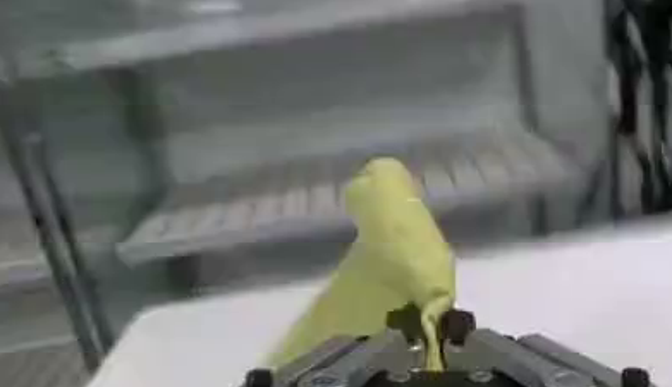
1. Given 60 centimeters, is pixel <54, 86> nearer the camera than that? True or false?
False
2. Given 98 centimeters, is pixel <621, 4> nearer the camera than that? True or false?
False
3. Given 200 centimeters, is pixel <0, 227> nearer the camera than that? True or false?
True
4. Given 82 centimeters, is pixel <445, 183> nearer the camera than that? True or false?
False
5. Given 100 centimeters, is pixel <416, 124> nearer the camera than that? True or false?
False
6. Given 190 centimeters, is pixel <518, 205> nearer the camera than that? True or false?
True
